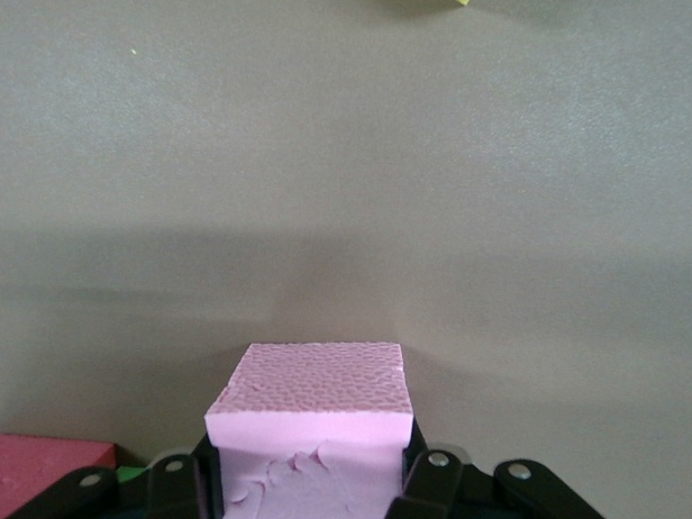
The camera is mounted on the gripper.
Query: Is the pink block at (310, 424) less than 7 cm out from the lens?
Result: no
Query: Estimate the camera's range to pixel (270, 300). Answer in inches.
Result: approx. 6.9 in
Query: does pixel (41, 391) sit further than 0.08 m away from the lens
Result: yes
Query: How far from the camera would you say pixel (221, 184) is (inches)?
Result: approx. 6.6 in
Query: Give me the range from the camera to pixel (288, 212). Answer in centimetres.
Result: approx. 16.8 cm
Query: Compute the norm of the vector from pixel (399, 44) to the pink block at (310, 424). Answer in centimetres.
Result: approx. 13.0 cm
